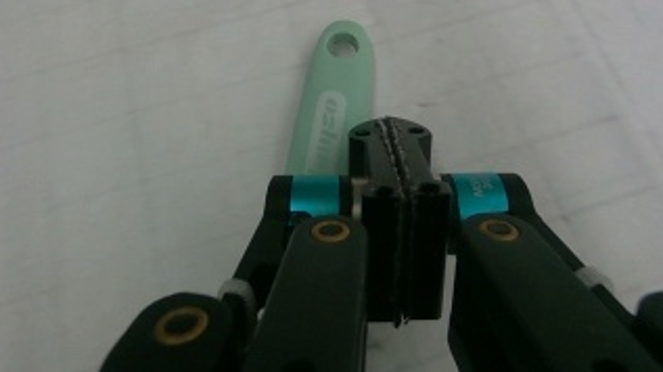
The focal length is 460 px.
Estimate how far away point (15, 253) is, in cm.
10.7
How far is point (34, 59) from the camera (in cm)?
12.6
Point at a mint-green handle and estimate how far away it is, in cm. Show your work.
Position in the image: (337, 95)
Endpoints: (304, 93), (371, 108)
Apparent size = √((371 - 304)² + (108 - 93)²) = 69 px
Real size ≈ 1.8 cm
Depth = focal length × real size / apparent size = 460 × 1.8 / 69 = 12.0 cm
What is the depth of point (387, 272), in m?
0.073
